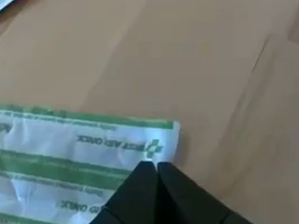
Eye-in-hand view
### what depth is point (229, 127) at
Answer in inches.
Roughly 4.9 in from the viewpoint.

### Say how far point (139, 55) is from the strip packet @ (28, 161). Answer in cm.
It comes to 5.6 cm.

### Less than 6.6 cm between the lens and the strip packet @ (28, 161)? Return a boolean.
false

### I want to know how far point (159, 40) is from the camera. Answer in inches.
About 5.6 in.

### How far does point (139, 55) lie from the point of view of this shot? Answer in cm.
Point (139, 55) sits about 13.9 cm away.

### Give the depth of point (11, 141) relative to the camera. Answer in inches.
4.9 in, roughly.

